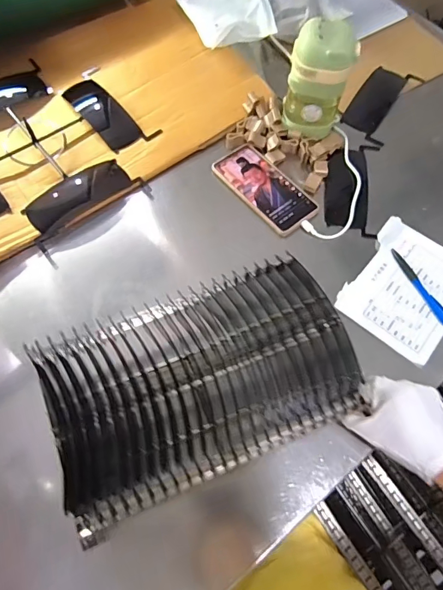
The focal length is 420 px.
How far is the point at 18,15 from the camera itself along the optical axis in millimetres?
674

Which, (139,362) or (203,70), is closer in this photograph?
(139,362)

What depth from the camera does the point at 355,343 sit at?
53.2 cm

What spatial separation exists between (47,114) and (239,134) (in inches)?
11.87

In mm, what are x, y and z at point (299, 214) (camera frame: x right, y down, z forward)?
(111, -116, 597)

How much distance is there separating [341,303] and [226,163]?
0.272 meters

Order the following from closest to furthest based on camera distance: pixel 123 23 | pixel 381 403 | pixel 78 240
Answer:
pixel 381 403 < pixel 78 240 < pixel 123 23

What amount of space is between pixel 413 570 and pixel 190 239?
53.1 centimetres

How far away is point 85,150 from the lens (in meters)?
0.636

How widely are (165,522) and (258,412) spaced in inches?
6.02

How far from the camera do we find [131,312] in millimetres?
535

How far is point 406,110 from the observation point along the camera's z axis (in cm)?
70.8

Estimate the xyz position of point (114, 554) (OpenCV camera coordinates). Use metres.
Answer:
(-0.108, 0.260, 0.419)

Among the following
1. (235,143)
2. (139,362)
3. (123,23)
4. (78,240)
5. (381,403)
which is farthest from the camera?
(123,23)

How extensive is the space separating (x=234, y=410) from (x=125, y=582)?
200 mm

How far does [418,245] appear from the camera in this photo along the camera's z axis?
0.585 meters

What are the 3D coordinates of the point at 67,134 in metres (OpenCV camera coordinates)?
(-0.235, -0.245, 0.637)

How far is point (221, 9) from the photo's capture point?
2.341 feet

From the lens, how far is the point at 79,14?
73.0 cm

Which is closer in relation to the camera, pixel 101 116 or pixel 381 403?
pixel 381 403

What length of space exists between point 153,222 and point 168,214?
0.025 m

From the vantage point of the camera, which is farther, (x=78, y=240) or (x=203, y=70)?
(x=203, y=70)

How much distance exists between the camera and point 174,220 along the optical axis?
609 mm
